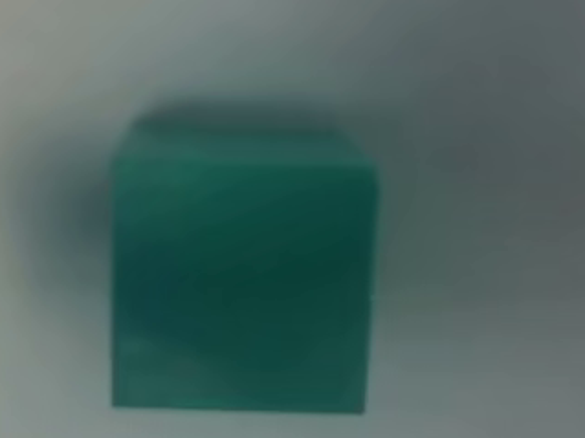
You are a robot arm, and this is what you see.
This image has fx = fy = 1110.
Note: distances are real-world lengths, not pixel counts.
| the point at (569,380) to the point at (72,327) dist | 3.8 in |
| can see the teal cube | yes |
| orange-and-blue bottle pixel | no orange-and-blue bottle in this image |
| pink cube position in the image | no pink cube in view |
